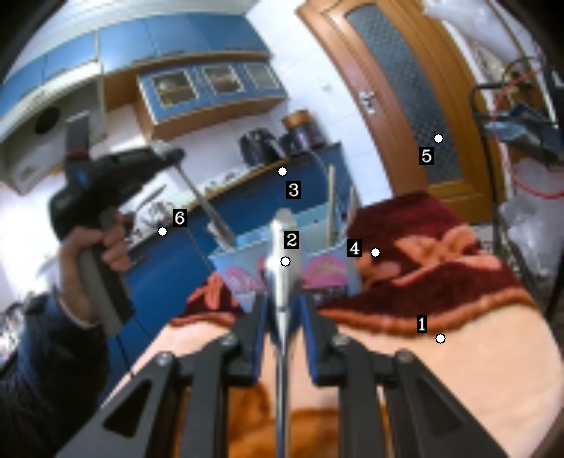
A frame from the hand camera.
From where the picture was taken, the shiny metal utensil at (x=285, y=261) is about 5 inches away.
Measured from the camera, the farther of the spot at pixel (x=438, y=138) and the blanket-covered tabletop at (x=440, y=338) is the spot at pixel (x=438, y=138).
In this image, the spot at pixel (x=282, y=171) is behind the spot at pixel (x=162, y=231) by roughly 15 inches.
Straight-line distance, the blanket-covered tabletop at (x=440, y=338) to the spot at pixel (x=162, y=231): 33 inches.
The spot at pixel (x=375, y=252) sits 12 inches from the camera.
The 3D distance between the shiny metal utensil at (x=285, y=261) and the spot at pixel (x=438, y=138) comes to 54 inches.
